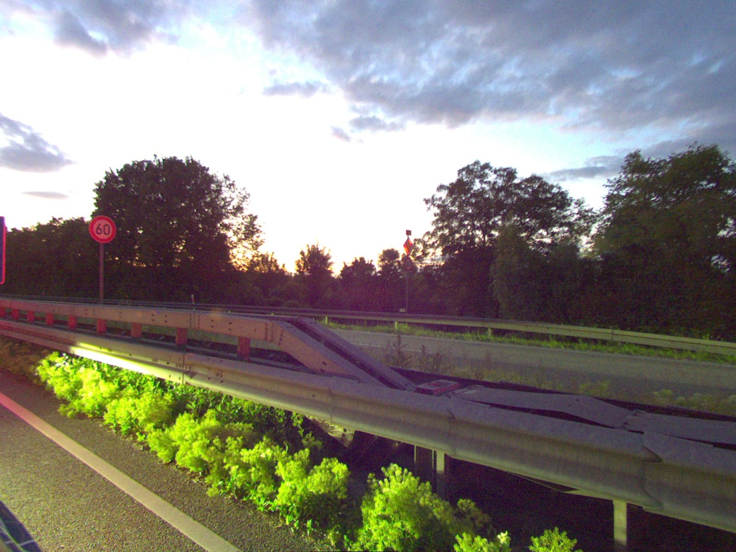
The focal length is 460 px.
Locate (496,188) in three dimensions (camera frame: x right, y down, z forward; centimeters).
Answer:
(926, -614, 3339)

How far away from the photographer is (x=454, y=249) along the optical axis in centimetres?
3224

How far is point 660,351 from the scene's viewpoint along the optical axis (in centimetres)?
1264

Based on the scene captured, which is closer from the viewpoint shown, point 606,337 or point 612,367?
point 612,367

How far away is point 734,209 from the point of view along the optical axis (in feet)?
42.6

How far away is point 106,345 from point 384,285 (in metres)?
30.9

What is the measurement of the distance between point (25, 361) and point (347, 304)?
30.4 m

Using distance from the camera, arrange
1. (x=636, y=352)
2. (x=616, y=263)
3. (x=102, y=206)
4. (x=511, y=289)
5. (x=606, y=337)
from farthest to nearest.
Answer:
(x=102, y=206)
(x=511, y=289)
(x=616, y=263)
(x=606, y=337)
(x=636, y=352)

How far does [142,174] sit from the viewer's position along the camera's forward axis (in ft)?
119

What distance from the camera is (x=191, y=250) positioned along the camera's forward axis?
3284 centimetres

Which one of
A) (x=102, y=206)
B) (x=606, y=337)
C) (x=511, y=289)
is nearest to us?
(x=606, y=337)

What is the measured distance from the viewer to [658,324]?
1548 centimetres

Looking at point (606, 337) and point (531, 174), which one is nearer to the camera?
point (606, 337)

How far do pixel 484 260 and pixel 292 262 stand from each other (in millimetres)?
18480

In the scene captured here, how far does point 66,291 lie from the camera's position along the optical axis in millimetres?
50974

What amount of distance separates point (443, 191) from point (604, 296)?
67.0 feet

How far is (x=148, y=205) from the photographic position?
109 feet

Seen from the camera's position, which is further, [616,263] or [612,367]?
[616,263]

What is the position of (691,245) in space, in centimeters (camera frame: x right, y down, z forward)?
(1058, -96, 1536)

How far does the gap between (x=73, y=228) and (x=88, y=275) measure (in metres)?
5.46

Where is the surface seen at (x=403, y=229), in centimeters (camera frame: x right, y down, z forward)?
(147, -187, 1913)

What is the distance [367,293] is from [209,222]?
13114mm

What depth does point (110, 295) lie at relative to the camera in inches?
1743
